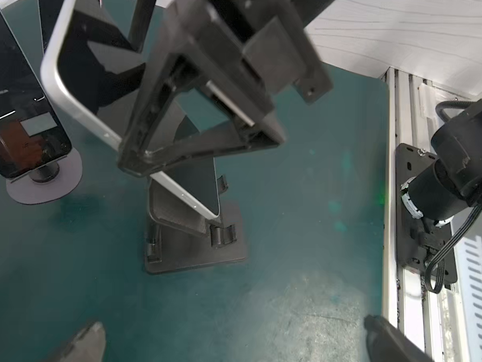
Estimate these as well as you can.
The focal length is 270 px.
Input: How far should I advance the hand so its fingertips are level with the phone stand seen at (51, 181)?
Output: 0.235 m
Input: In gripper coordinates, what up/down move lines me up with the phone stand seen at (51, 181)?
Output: down 0.061 m
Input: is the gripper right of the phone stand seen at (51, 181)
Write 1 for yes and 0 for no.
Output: 1
